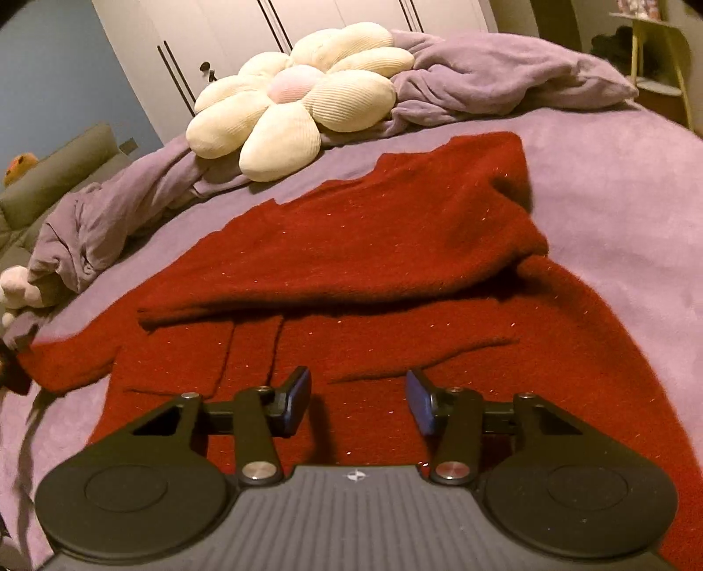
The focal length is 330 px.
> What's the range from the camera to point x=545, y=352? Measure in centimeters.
Its depth is about 13.9 centimeters.
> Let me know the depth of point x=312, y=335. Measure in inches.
About 8.5 inches.
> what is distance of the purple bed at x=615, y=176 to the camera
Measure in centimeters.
23.3 centimeters from the camera.
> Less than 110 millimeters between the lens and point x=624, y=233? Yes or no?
no
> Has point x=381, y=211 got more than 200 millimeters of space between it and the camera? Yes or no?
yes
